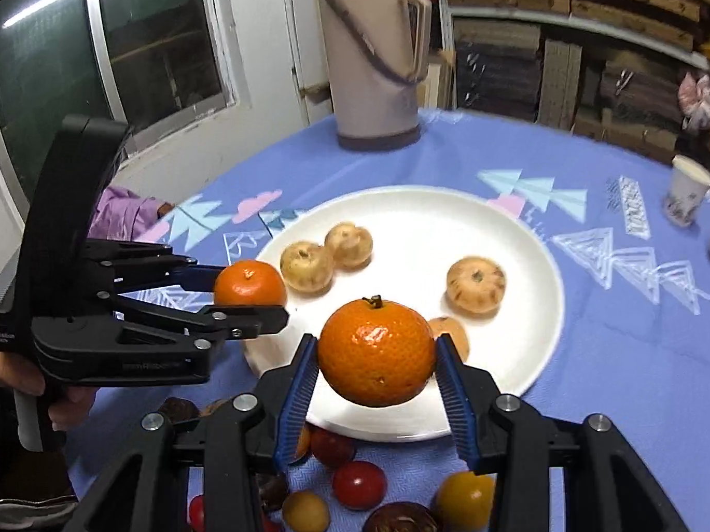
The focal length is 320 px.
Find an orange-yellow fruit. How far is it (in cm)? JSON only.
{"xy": [375, 351], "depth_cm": 10.5}
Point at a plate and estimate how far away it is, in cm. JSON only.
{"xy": [421, 229], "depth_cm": 32.1}
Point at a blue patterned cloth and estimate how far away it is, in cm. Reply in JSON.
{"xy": [635, 347], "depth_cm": 19.4}
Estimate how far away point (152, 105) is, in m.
0.996
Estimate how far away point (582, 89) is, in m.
1.084
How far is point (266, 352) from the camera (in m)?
0.218
